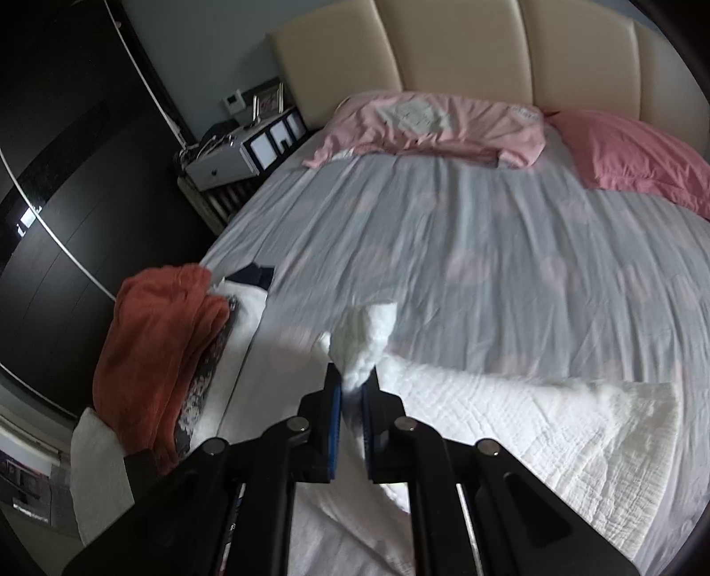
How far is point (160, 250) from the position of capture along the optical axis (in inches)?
49.51

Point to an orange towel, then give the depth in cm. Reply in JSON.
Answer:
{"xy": [159, 336], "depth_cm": 28.3}

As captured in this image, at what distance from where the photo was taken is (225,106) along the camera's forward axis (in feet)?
3.414

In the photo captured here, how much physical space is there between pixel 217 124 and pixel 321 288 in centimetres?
126.2

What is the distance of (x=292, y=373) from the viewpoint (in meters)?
0.353

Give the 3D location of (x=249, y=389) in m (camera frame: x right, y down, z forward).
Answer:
(-0.146, 0.131, 0.356)

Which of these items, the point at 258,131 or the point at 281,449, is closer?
the point at 281,449

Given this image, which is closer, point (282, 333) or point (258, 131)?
point (282, 333)

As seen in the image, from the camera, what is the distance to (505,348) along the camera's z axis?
0.927ft

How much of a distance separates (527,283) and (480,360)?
0.446 feet

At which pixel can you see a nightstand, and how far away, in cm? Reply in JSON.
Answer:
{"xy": [239, 150], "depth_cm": 81.0}

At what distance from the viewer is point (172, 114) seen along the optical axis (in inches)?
41.87

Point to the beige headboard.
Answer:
[465, 49]

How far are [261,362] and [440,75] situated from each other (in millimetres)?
970

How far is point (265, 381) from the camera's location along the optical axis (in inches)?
14.07

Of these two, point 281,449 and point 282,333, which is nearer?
point 281,449

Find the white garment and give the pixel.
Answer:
(532, 425)

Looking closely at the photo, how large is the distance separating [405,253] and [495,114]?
0.542 m

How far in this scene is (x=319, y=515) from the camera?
0.229 m

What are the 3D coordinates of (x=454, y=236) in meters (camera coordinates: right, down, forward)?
(0.164, -0.098, 0.406)

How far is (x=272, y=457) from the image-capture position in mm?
63
